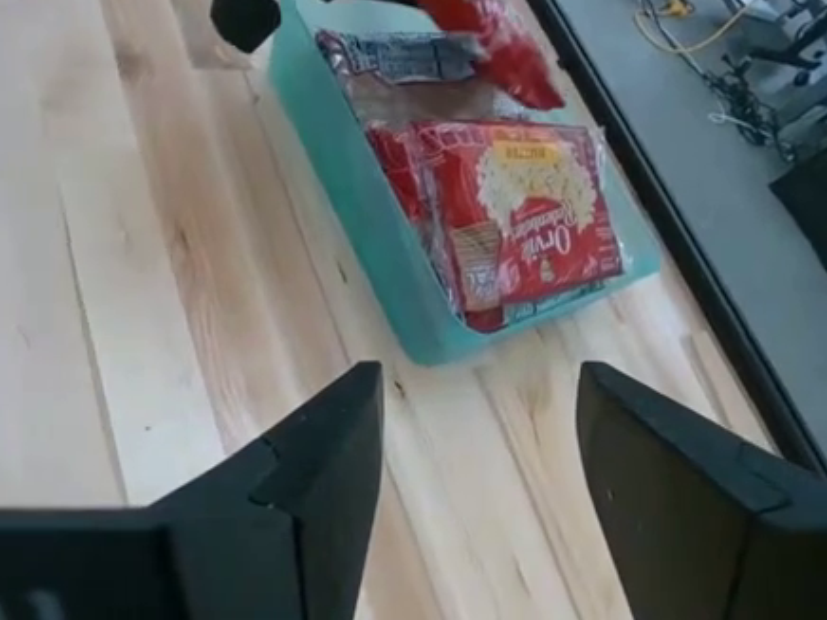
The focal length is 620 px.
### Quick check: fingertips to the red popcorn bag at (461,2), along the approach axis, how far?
About 0.247 meters.

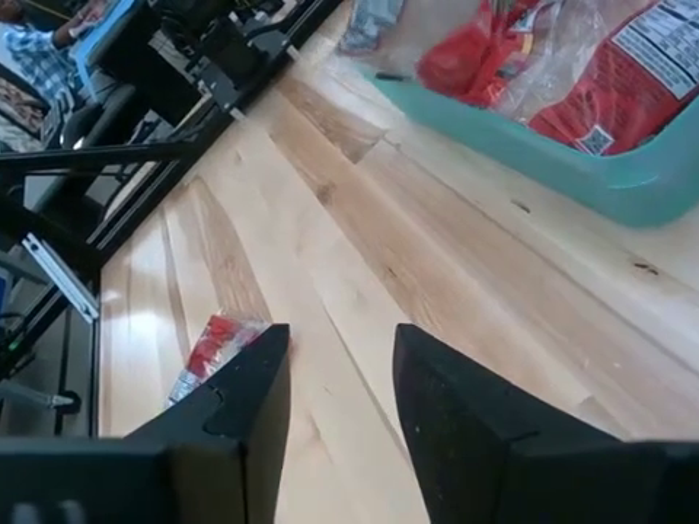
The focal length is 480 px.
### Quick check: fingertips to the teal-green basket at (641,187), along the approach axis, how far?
About 0.097 meters.

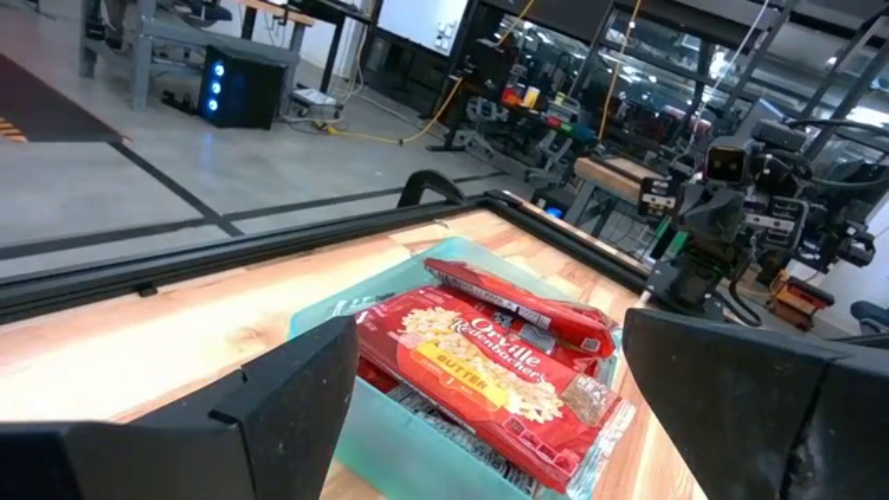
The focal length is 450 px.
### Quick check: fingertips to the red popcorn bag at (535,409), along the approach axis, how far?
About 0.111 meters.

